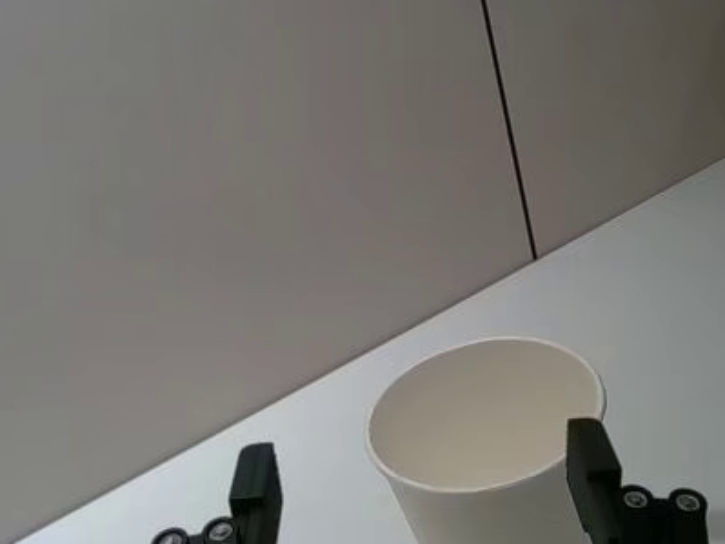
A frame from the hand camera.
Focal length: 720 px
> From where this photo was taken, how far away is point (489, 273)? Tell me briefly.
Depth: 57.7 centimetres.
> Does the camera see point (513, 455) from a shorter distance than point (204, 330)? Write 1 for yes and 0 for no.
1
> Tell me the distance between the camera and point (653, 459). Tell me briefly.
It's about 36.1 centimetres away.
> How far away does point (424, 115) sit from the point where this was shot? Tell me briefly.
Estimated at 51.3 centimetres.
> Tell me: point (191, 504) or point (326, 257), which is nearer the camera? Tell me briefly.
Looks like point (191, 504).
